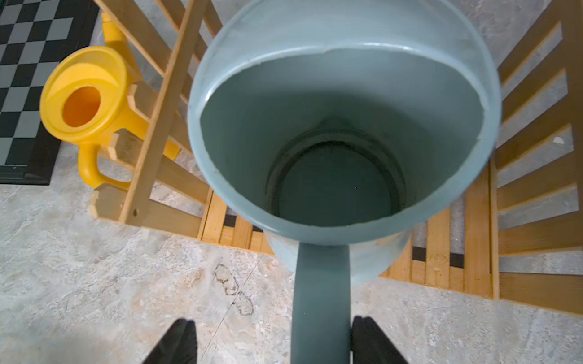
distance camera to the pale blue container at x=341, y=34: 4.2 in
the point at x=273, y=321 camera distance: 12.3 in
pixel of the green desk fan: Not in view
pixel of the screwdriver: Not found
